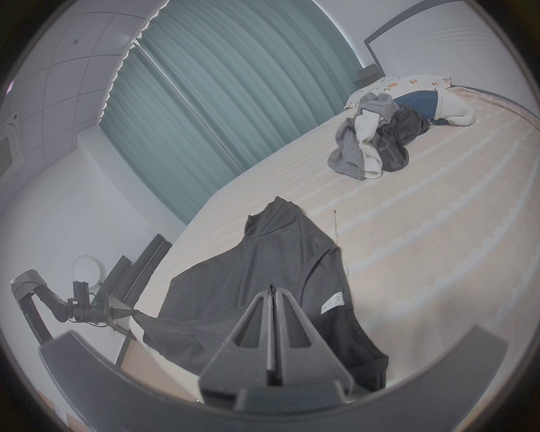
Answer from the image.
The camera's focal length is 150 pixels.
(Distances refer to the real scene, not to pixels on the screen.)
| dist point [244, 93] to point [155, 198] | 2.13 metres |
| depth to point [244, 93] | 1.20 metres |
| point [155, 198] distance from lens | 2.09 metres |
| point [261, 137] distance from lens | 1.46 metres |
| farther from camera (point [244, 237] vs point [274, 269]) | point [244, 237] |
